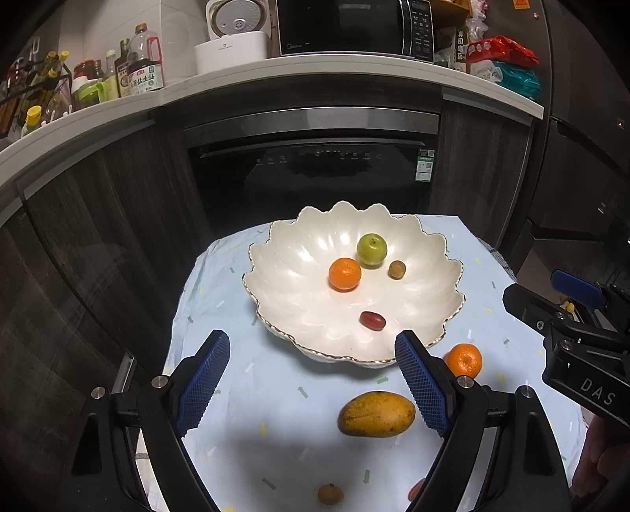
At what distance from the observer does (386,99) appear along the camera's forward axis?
1.305 feet

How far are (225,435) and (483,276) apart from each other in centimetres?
43.9

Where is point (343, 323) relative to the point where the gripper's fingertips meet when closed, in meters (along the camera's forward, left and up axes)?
(0.168, -0.039, -0.034)

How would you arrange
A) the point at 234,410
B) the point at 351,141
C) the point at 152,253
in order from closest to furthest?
the point at 234,410 < the point at 152,253 < the point at 351,141

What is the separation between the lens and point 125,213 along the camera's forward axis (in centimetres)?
33.6

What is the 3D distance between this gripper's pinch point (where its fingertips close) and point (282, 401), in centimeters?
15.2

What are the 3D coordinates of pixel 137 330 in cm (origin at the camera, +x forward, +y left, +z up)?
(35.9, 32.8, -11.7)

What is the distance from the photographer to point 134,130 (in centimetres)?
31.9

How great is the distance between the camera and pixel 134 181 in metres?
0.35

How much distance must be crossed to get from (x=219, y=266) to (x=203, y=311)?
97mm

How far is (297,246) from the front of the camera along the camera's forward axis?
14.87 inches

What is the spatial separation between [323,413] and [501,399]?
0.20m

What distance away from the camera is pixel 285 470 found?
17.4 cm

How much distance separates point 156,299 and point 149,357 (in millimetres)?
124

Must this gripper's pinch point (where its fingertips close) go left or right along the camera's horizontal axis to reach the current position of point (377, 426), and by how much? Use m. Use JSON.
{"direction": "right", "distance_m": 0.060}

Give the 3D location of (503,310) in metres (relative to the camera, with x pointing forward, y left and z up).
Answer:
(0.283, -0.292, -0.065)

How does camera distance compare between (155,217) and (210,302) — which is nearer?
(210,302)

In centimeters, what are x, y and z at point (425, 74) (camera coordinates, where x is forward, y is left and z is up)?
(32.7, -22.6, 38.7)

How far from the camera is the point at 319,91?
39.3 centimetres

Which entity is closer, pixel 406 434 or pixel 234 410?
pixel 406 434

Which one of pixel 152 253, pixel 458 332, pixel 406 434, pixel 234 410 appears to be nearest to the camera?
pixel 406 434

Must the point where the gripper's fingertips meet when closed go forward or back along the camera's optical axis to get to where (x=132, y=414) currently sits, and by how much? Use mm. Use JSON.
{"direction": "back", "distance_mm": 78}

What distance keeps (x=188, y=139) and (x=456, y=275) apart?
1.921 feet

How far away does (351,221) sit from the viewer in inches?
15.81

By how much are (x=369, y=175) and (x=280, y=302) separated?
37.6cm

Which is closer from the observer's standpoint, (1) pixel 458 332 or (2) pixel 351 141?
(1) pixel 458 332

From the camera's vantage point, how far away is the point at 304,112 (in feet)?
1.39
